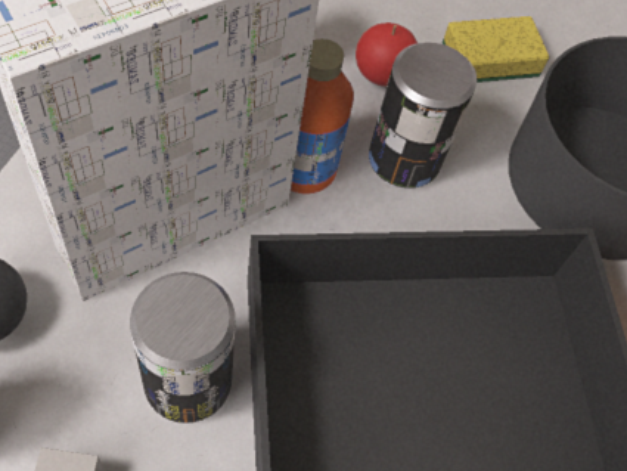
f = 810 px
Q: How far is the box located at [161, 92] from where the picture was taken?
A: 47.2 cm from the camera.
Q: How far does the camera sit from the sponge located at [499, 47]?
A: It's about 76.9 cm away.
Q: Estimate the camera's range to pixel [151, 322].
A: 49.9 cm or so.
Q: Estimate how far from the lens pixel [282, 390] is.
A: I'd estimate 61.1 cm.
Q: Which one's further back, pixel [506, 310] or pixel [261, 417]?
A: Pixel [506, 310] lies farther out.
